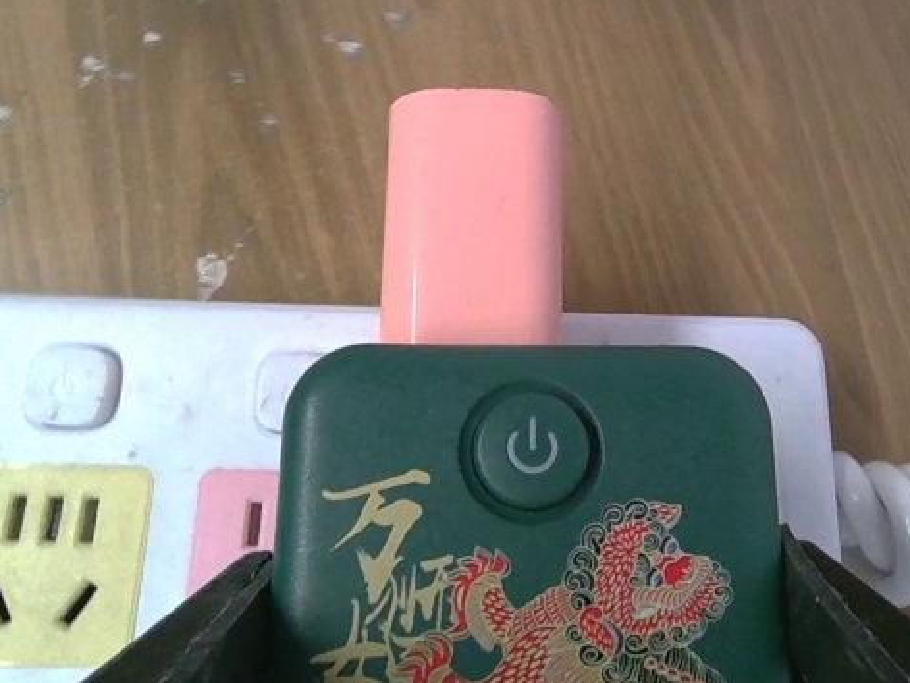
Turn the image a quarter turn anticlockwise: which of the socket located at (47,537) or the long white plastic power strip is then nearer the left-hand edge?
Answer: the long white plastic power strip
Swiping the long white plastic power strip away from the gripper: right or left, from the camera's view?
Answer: left
